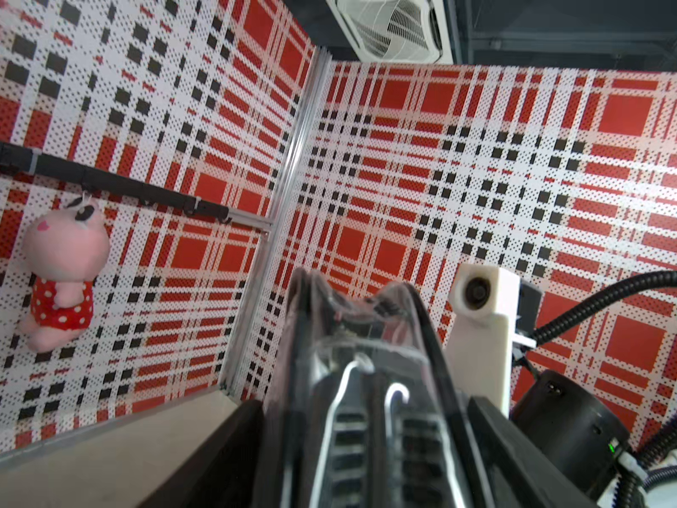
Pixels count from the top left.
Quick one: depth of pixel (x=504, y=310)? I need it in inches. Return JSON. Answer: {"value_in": 6.1}
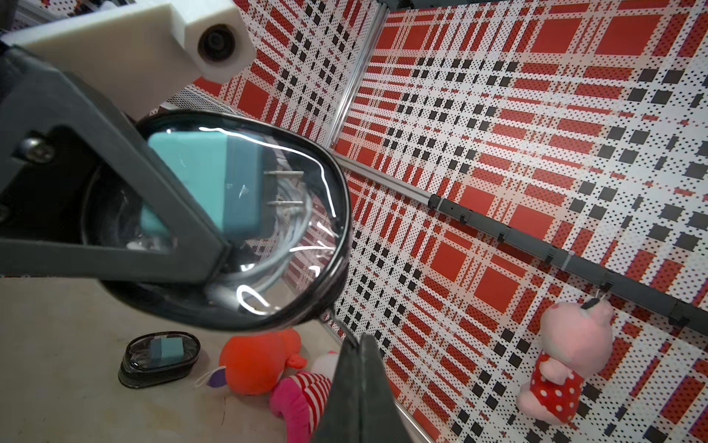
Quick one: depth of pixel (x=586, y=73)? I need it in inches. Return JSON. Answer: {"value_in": 19.3}
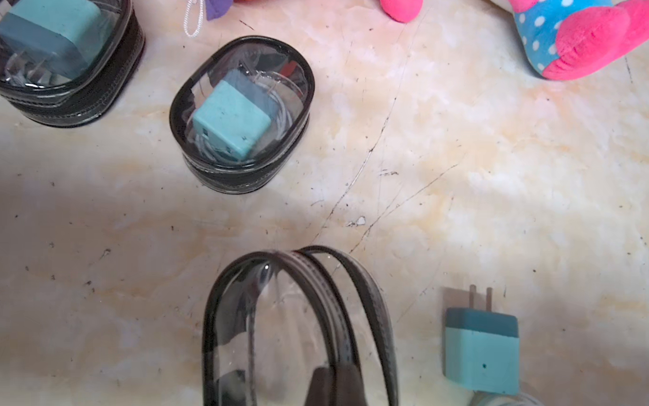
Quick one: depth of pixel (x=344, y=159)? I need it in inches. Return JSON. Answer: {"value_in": 9.9}
